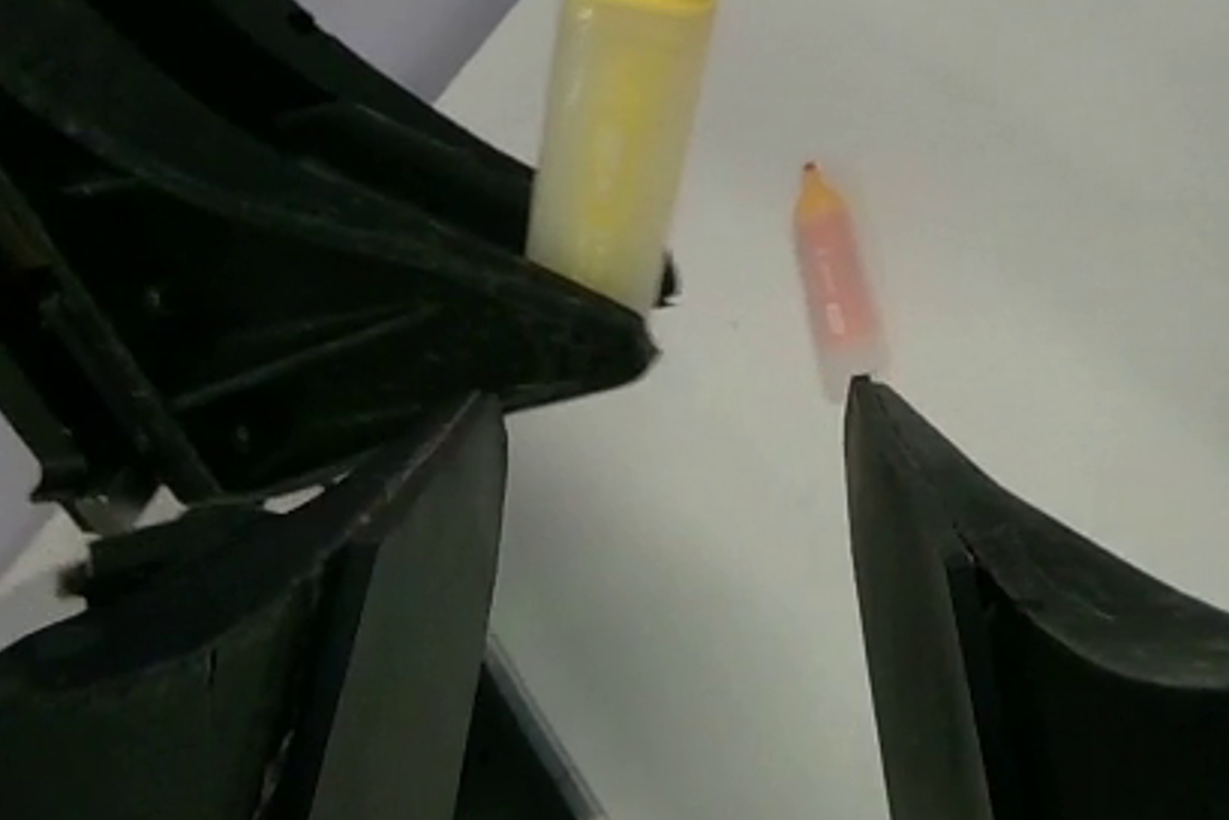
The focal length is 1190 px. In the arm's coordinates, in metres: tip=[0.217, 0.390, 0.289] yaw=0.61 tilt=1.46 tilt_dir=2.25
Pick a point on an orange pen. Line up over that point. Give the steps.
Orange pen: at (839, 295)
Where the gripper would land: (1182, 736)
Gap right in the picture ≈ -0.090 m
Gap up in the picture ≈ 0.165 m
Picture right, in the arm's axes = (cos(yaw), sin(yaw)) = (cos(0.61), sin(0.61)) = (0.820, 0.573)
Picture up, in the arm's axes = (-sin(yaw), cos(yaw)) = (-0.573, 0.820)
Move = gap right · picture right + gap up · picture up = -0.090 · (0.820, 0.573) + 0.165 · (-0.573, 0.820) = (-0.168, 0.084) m
Target = tip + move = (0.217, 0.390) + (-0.168, 0.084) = (0.049, 0.474) m
Length of the move = √((-0.168)² + 0.084²) = 0.188 m
Already lined up (within 0.02 m)? 0.188 ≥ 0.02, so no
